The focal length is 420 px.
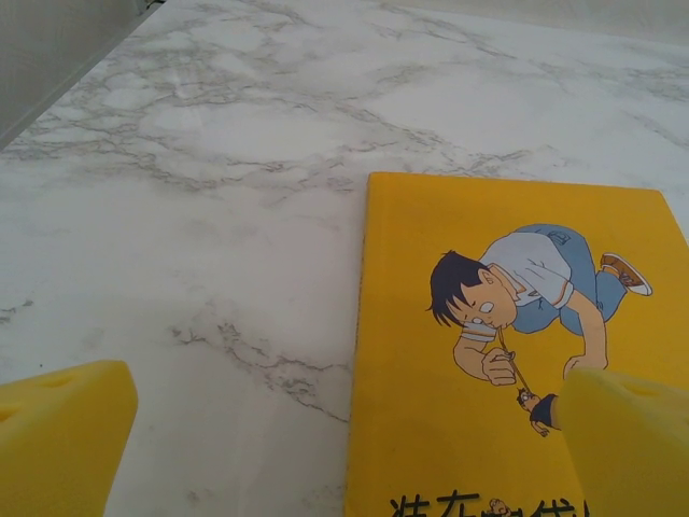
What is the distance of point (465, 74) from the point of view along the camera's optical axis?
29.3cm

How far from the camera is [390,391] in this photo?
0.15 m

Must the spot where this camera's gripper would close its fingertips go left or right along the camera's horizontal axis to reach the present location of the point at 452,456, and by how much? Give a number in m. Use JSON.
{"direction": "right", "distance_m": 0.035}

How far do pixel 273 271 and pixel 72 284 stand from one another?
0.289 feet

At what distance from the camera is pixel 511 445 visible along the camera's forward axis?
0.14 meters

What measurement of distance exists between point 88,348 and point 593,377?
17.3cm

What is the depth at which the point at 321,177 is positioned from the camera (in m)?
0.23

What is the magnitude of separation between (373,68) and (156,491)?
0.28m

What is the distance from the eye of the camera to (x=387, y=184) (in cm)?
21.0

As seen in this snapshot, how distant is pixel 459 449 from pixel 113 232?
0.18 meters

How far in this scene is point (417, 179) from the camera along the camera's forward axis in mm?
212

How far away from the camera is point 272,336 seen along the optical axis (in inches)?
6.76

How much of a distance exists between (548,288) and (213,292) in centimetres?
14.2

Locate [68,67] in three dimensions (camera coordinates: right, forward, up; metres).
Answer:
(-0.199, 0.302, 0.138)

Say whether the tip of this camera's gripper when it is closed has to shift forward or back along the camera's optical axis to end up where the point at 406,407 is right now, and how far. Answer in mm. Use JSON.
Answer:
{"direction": "forward", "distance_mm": 50}

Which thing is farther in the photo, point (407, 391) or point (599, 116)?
point (599, 116)

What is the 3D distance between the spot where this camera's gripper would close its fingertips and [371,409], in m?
0.06

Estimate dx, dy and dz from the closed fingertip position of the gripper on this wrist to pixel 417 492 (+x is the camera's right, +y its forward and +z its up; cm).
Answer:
(2.2, 3.4, -4.3)

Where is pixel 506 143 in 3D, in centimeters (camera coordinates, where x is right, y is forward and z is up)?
(9.9, 25.0, 6.8)

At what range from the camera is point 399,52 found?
308mm

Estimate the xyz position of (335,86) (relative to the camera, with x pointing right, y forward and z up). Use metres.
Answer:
(-0.004, 0.278, 0.114)

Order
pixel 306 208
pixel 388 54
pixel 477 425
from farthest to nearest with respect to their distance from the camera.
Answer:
pixel 388 54
pixel 306 208
pixel 477 425

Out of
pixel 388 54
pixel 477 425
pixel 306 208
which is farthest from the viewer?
pixel 388 54

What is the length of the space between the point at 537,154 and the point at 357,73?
0.431 feet

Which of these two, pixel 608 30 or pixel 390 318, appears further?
pixel 608 30

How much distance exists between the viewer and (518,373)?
0.15 metres
